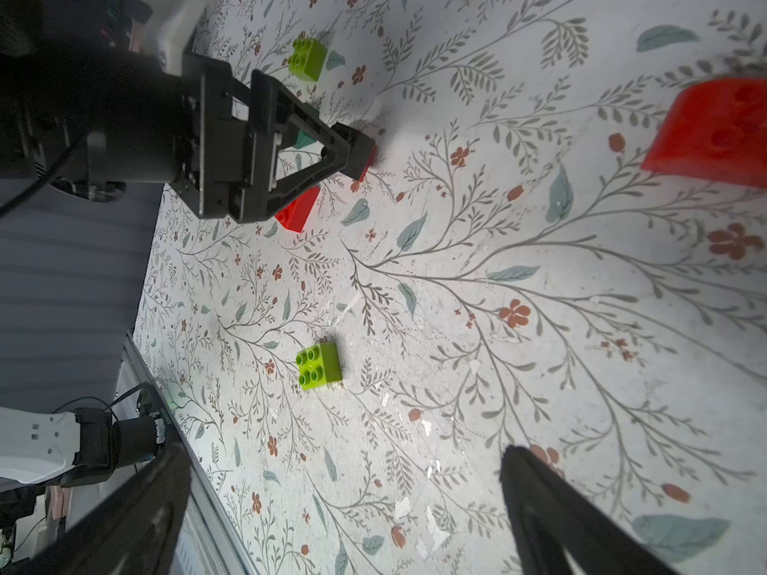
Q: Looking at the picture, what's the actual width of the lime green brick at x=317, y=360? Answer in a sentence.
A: I'd estimate 36 mm.
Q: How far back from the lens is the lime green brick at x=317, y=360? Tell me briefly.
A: Roughly 275 mm from the viewpoint.
